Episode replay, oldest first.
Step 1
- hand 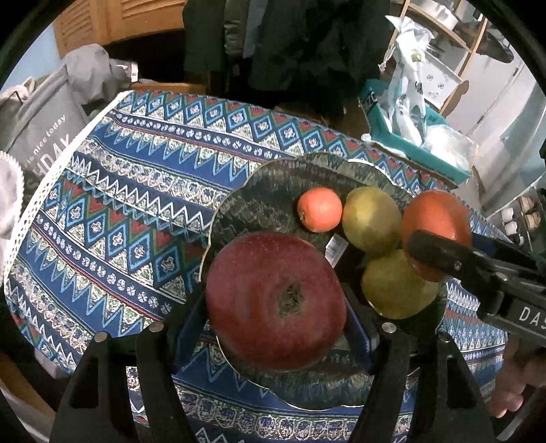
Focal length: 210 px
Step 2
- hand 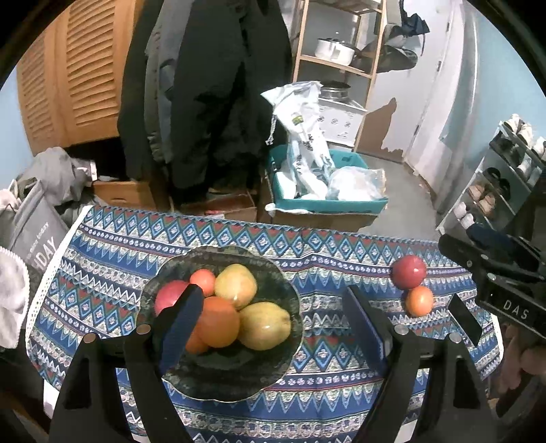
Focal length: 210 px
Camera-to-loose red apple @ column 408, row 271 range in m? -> approx. 0.340 m
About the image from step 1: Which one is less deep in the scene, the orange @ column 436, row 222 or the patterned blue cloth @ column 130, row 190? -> the orange
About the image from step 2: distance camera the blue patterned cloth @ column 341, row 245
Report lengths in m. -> approx. 0.401 m
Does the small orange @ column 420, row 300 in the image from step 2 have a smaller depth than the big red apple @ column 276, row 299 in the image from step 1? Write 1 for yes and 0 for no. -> 0
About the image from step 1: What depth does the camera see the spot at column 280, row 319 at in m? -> approx. 0.071 m
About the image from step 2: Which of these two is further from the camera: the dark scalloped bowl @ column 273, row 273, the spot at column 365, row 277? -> the spot at column 365, row 277
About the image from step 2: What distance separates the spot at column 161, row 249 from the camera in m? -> approx. 0.362 m
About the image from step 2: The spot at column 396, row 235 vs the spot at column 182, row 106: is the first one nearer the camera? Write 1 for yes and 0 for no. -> 0
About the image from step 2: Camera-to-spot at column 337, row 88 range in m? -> approx. 0.670 m
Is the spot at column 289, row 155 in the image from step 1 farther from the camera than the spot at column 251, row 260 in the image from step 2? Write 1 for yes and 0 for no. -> 0
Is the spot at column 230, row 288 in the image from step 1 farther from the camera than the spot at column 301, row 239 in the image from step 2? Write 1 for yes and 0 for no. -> 0
